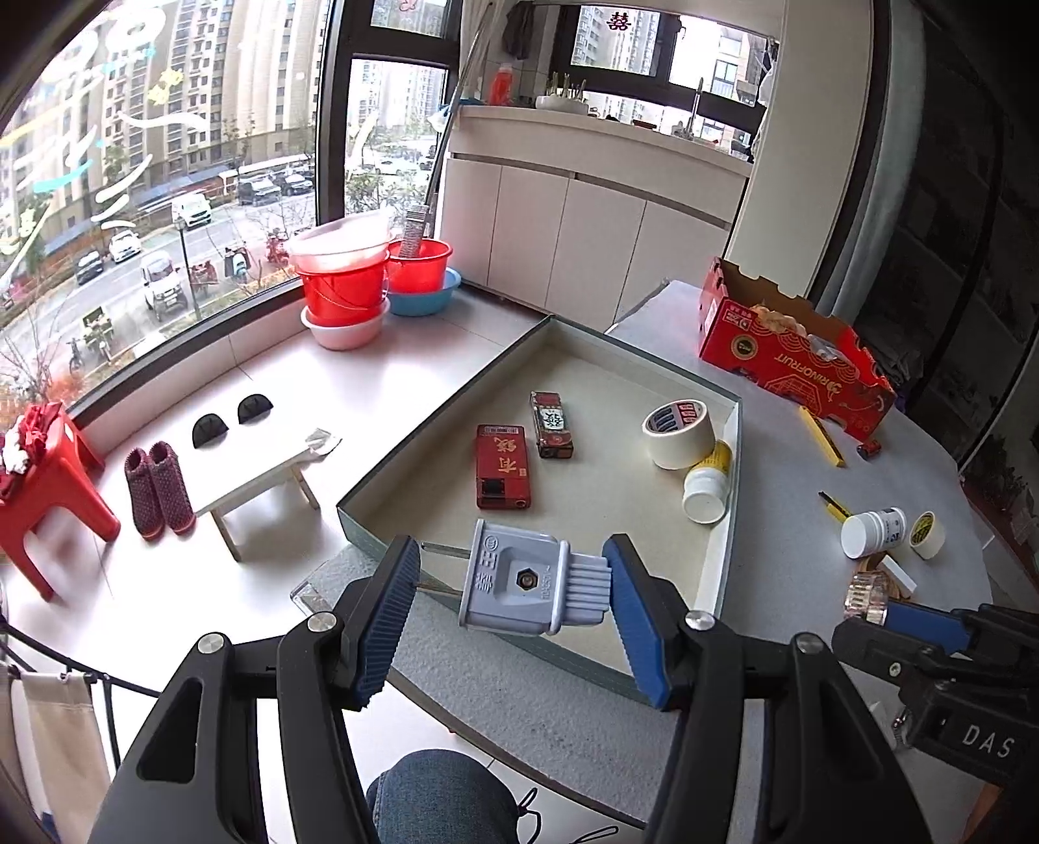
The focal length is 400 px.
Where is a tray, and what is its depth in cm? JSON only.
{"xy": [589, 496], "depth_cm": 26.5}
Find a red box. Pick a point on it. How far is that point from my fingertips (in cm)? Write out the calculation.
Where the fingertips would meet: at (509, 547), depth ≈ 13.1 cm
Red box: at (503, 482), depth ≈ 25.0 cm
Ahead = object depth - fingertip depth = 25.0 - 13.1 = 11.9 cm
Right of the fingertips ≈ -0.4 cm
Down from the fingertips ≈ -1.0 cm
Distance = √(ahead² + right² + down²) = √(11.9² + (-0.4)² + (-1.0)²) = 11.9 cm
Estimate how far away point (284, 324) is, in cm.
128.1
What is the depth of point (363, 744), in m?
0.50
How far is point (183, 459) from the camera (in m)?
0.64
